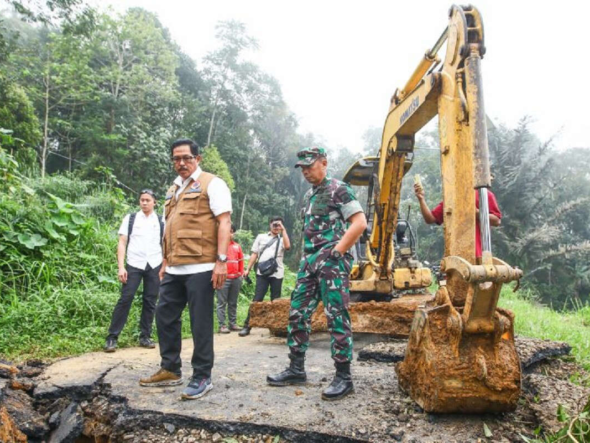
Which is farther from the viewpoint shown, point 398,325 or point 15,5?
point 15,5

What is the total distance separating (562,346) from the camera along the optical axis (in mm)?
4026

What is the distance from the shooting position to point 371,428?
7.68ft

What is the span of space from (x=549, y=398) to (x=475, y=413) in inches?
24.2

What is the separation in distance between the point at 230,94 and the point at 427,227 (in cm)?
1539

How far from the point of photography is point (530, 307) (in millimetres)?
9988

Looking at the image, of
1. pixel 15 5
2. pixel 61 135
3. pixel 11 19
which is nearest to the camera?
pixel 15 5

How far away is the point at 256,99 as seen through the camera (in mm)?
27739

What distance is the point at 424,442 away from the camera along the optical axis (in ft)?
7.19

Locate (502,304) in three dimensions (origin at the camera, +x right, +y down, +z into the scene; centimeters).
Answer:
(486, 194, 951)

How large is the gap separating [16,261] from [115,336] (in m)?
2.11

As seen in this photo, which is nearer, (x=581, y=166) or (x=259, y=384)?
(x=259, y=384)

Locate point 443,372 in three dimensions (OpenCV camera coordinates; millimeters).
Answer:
(867, 881, 2379)

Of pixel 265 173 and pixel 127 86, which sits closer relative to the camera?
pixel 127 86

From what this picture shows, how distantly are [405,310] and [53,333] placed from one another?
406 centimetres

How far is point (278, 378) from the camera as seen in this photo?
3.11 m

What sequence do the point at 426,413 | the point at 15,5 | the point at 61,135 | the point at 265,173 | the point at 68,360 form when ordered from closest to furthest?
the point at 426,413 → the point at 68,360 → the point at 15,5 → the point at 61,135 → the point at 265,173

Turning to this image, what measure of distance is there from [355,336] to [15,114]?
12350 millimetres

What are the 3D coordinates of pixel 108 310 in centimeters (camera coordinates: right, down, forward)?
(-246, 118, 546)

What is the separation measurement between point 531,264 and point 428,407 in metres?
20.1

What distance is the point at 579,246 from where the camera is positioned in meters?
18.1

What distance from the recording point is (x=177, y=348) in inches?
126

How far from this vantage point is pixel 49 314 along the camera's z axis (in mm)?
5021
